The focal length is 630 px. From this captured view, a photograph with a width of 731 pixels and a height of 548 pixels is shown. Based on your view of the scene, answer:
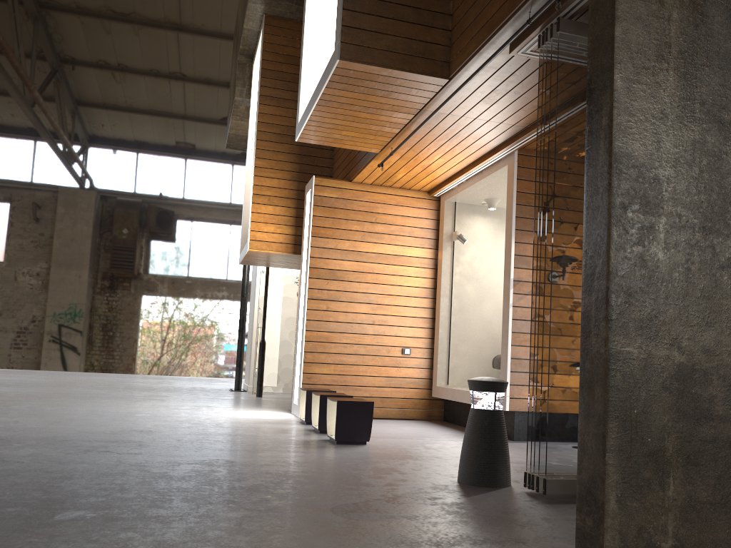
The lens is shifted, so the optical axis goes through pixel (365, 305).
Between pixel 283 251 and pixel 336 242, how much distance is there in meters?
1.28

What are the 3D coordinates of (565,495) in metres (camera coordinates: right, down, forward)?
(1.23, 1.17, 3.90)

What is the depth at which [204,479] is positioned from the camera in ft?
12.5

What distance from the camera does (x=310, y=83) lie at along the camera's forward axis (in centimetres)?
674

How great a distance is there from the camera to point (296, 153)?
366 inches

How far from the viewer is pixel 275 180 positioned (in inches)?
362

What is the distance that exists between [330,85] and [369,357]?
12.5ft

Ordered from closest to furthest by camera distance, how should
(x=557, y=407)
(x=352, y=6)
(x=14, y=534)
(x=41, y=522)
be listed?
1. (x=14, y=534)
2. (x=41, y=522)
3. (x=557, y=407)
4. (x=352, y=6)

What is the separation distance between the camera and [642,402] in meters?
2.03

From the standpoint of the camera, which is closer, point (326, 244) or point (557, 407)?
point (557, 407)

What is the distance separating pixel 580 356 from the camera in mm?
2149

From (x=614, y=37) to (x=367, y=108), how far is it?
3892mm

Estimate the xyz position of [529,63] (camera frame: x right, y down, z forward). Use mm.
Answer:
(1240, -1831, 4787)

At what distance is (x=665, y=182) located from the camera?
2.12 m

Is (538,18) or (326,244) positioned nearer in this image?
(538,18)

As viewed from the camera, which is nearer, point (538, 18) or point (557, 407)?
point (557, 407)

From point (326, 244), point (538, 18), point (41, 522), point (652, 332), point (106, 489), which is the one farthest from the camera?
point (326, 244)

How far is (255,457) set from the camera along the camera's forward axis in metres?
4.72

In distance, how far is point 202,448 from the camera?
5.00 meters

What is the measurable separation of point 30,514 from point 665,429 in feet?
8.68

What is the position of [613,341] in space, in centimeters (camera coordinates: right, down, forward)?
(79, 11, 202)

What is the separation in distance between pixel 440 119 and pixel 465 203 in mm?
2588

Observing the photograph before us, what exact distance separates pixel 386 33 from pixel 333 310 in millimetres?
3833
